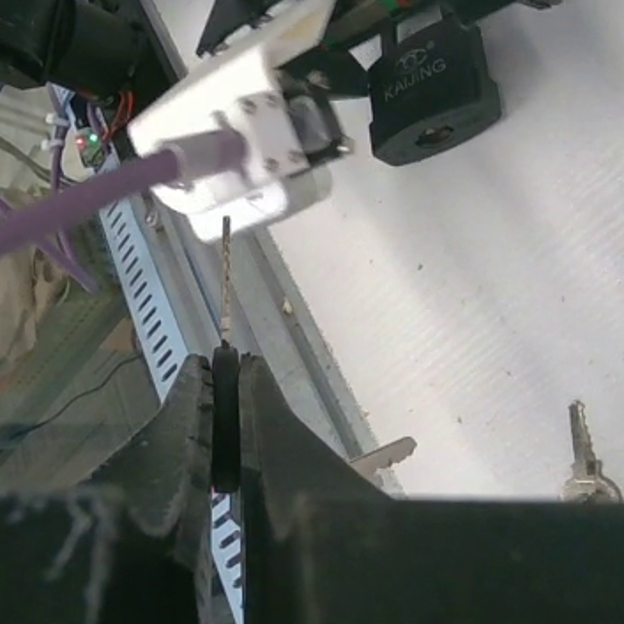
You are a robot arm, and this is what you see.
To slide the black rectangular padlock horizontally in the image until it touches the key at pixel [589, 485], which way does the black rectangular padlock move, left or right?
Right.
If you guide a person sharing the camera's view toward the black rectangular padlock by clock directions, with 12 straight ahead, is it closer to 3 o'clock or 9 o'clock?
3 o'clock.
